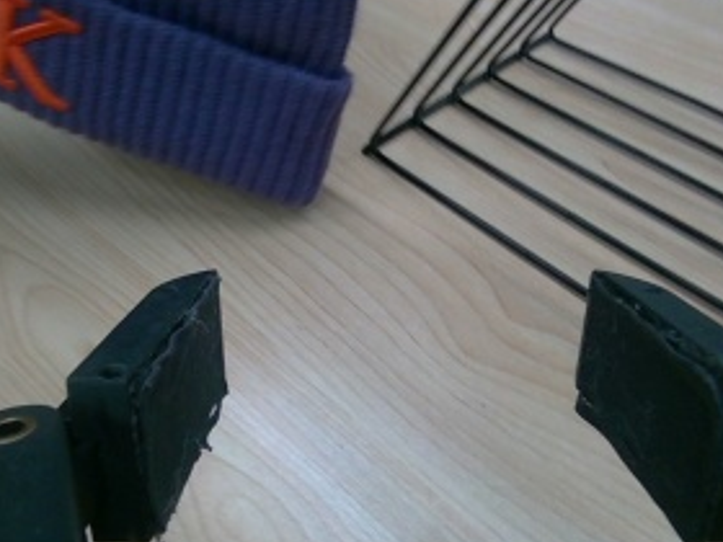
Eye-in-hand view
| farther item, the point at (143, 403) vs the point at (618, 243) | the point at (618, 243) |
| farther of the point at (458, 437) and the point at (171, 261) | the point at (171, 261) |
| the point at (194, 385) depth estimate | 0.08 meters |
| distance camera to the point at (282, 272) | 0.23 meters |
